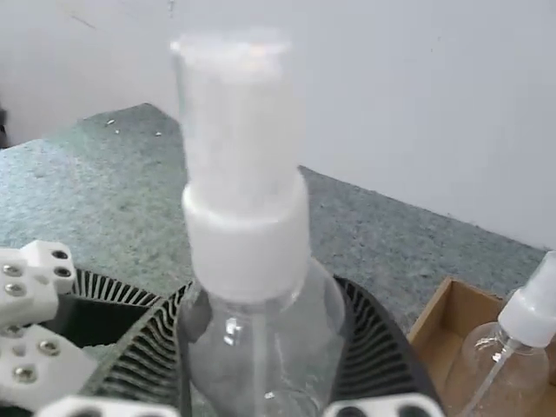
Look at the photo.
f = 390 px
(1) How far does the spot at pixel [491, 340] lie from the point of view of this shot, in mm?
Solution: 210 millimeters.
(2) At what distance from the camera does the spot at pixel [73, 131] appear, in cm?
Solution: 64.7 centimeters.
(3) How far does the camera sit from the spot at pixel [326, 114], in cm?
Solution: 51.1 centimeters.
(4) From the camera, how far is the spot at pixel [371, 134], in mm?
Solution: 487 millimeters.
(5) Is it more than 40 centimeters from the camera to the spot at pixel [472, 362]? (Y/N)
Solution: N.
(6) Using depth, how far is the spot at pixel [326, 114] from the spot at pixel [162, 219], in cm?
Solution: 24.5 centimeters.
